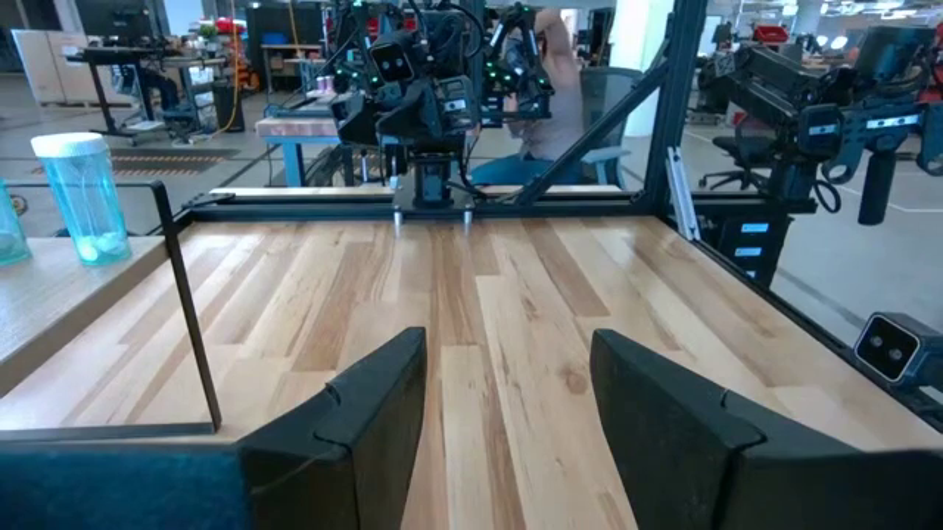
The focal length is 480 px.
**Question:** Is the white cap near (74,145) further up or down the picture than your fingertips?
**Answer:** The white cap near (74,145) is further up in the picture.

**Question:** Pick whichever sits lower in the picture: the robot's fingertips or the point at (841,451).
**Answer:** The point at (841,451) is lower in the picture.

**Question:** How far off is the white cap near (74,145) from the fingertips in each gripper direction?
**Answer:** Looks like 20 centimeters to the left, 3 centimeters up and 13 centimeters forward.

